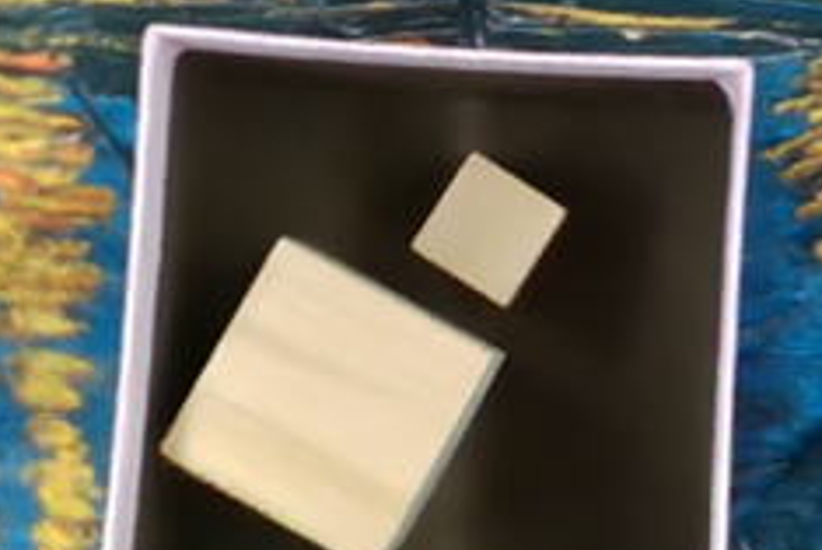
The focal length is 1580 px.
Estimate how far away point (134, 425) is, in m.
0.39
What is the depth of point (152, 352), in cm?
39.6
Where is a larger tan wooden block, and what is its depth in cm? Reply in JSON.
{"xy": [344, 380], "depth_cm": 38.9}
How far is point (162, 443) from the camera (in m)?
0.40
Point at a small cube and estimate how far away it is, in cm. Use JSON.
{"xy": [491, 225], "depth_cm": 41.8}
